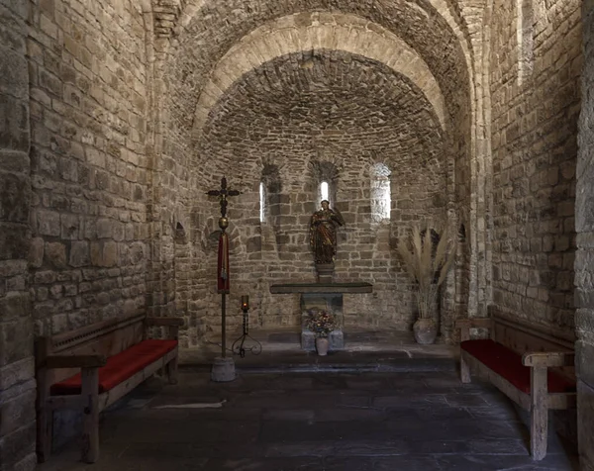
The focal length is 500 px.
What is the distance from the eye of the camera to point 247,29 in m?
7.87

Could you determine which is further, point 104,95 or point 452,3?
point 452,3

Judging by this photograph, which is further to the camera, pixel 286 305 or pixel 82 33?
pixel 286 305

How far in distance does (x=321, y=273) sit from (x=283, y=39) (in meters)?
3.92

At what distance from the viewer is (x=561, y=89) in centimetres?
432

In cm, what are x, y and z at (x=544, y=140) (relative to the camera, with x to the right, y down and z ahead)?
(230, -89, 464)

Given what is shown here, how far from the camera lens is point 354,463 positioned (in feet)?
11.9

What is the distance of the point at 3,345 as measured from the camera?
3.19 metres

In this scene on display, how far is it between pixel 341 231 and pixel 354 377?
4.27m

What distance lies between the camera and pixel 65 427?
4.08 m

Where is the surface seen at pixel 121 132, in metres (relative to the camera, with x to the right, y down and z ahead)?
(-1.94, -1.14, 5.48)

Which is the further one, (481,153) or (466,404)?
(481,153)

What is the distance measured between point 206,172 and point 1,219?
221 inches

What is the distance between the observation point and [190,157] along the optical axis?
311 inches

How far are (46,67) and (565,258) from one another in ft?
15.0

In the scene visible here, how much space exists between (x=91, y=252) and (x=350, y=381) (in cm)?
321

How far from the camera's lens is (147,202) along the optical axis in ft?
20.5

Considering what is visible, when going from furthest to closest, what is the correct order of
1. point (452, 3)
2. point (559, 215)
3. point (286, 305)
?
point (286, 305), point (452, 3), point (559, 215)

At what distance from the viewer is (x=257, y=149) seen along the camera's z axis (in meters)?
9.59

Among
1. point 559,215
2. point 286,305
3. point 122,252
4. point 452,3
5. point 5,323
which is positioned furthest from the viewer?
point 286,305

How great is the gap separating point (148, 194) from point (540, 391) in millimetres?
4794

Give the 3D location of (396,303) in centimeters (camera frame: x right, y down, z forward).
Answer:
(190, 130, 951)

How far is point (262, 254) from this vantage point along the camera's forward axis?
32.3ft
